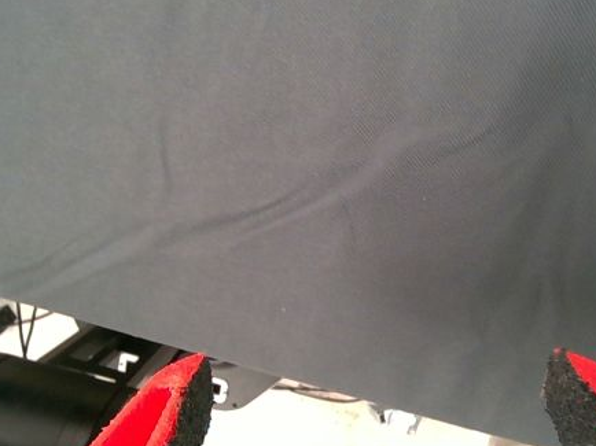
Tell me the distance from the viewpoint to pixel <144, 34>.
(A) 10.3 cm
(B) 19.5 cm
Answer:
B
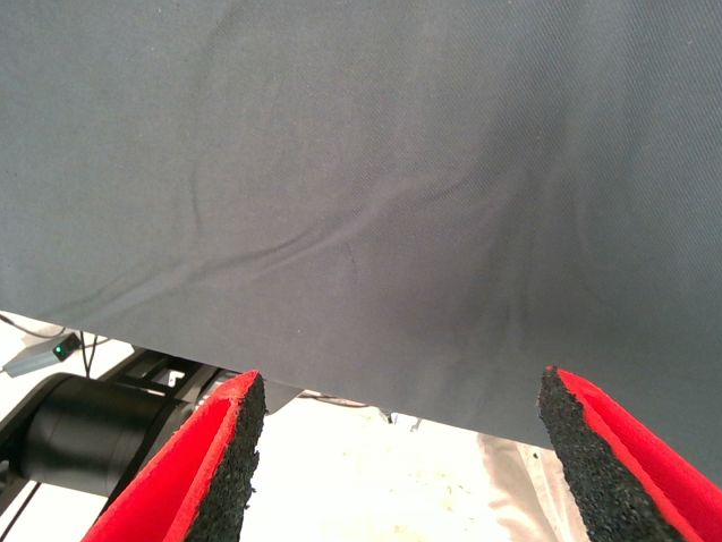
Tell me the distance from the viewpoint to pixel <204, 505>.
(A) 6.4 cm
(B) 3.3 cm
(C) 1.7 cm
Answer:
A
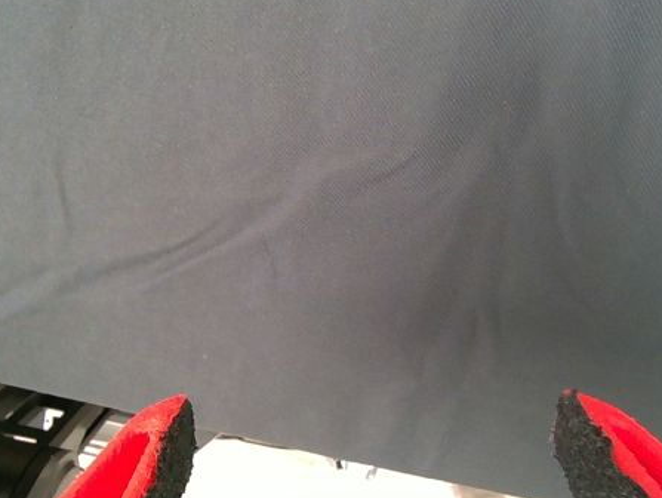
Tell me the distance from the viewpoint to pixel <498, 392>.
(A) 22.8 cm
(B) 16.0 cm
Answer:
A
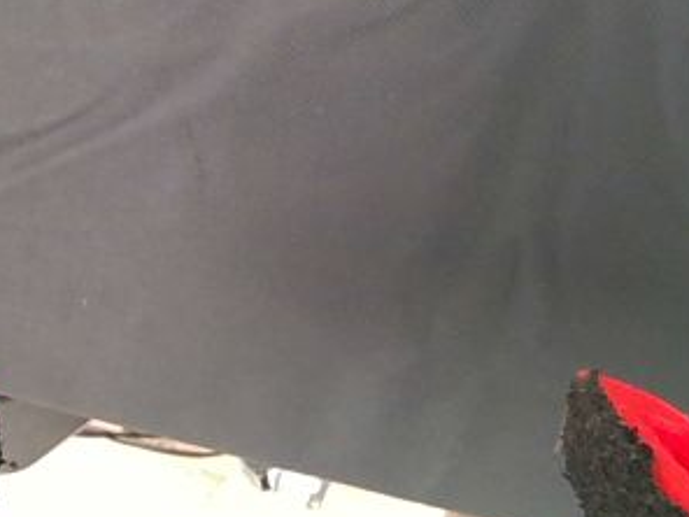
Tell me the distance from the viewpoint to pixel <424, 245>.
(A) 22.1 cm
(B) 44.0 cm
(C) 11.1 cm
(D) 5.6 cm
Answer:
A
